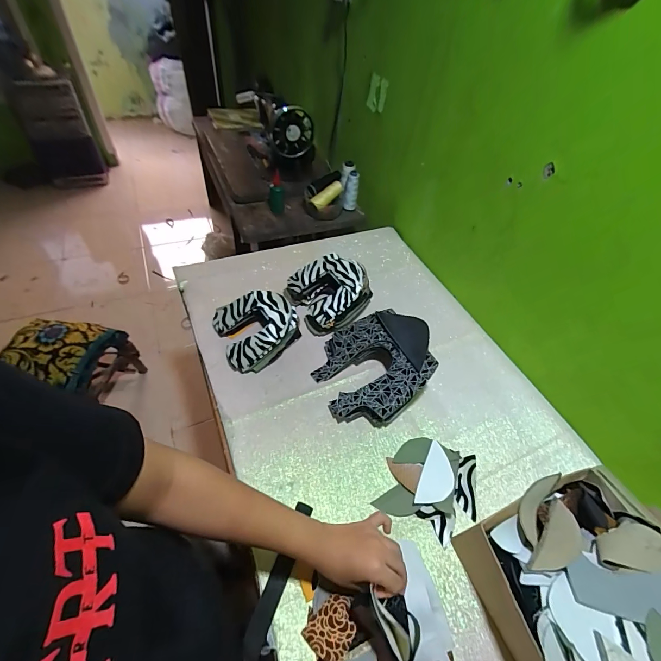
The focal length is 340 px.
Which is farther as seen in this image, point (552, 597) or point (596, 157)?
point (596, 157)

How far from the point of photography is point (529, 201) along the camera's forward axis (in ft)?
1.986

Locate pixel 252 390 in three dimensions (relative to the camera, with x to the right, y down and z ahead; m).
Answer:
(-0.145, 0.112, 0.636)

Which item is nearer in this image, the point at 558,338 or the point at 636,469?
the point at 636,469

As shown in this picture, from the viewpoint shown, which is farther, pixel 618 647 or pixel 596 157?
pixel 596 157

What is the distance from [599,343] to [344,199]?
757 millimetres

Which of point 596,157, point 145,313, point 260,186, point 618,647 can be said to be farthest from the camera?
point 145,313

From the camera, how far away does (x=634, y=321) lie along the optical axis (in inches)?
20.70

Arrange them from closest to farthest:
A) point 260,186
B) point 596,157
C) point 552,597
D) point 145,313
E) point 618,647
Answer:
point 618,647
point 552,597
point 596,157
point 260,186
point 145,313

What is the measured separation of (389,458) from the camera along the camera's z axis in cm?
57.1

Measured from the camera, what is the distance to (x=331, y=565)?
396 millimetres

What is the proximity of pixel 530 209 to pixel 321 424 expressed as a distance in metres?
0.534

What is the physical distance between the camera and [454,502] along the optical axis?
0.533m

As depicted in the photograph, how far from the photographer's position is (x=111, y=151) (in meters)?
2.286

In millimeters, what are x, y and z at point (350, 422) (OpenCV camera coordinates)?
(35, 164, 607)

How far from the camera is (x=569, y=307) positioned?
23.87 inches

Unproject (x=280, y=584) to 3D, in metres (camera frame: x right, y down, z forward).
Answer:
(-0.066, 0.335, 0.452)

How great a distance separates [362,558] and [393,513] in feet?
0.430

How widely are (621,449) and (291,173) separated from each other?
3.840 feet

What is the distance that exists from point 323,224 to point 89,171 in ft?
6.313

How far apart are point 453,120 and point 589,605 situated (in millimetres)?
859

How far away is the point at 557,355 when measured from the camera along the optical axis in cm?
62.8

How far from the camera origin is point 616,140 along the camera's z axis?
466 millimetres
